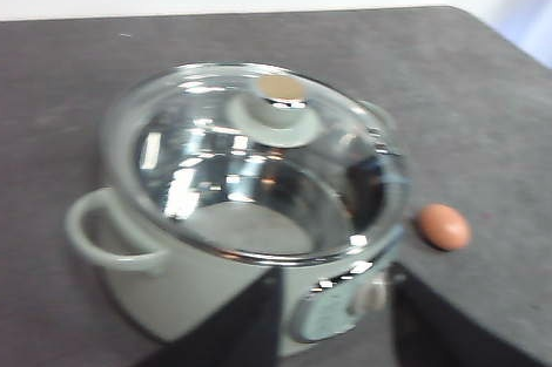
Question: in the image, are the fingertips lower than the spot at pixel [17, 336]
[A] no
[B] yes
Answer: A

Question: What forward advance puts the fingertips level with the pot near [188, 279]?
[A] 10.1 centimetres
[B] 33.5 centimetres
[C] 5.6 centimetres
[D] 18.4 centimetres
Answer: D

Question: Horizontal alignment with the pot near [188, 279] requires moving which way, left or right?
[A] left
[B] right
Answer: A

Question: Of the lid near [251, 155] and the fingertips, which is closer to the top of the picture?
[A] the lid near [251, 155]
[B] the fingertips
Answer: A

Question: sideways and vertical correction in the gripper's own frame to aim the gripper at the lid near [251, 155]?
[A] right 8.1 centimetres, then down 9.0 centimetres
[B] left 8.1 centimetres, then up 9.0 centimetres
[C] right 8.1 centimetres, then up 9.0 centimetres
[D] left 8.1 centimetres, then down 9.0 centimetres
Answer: D

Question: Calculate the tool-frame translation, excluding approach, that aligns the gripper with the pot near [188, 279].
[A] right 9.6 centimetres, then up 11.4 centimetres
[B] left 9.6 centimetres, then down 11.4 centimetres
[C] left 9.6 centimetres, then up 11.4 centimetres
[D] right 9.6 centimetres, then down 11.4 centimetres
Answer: B

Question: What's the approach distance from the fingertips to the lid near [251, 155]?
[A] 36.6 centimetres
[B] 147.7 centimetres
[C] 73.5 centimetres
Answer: A

